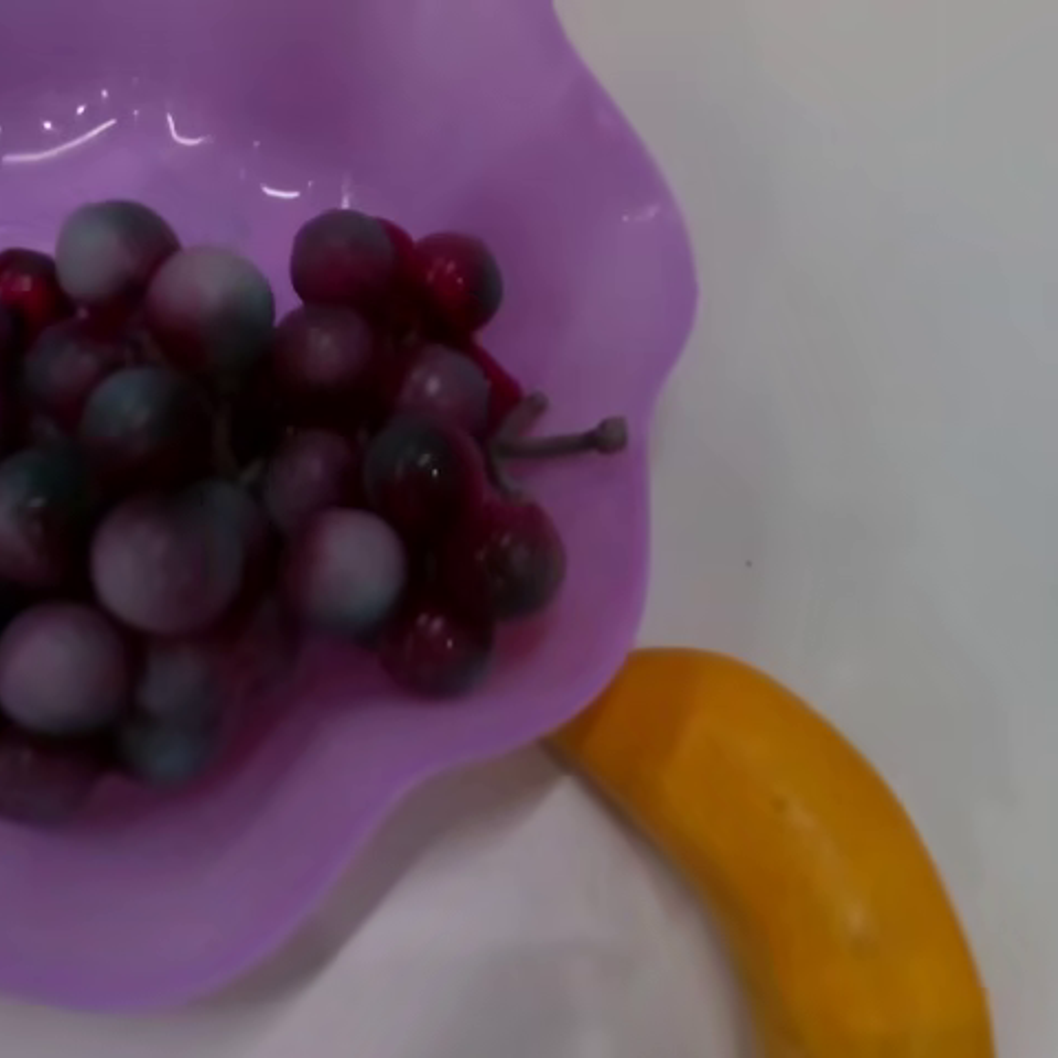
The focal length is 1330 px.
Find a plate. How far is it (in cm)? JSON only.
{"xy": [576, 177], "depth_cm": 24.3}
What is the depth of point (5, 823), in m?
0.206
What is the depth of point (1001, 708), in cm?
26.6
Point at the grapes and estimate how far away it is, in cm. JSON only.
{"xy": [201, 510], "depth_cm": 18.7}
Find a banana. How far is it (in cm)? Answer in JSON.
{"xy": [796, 862], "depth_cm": 21.7}
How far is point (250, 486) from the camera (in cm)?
21.3
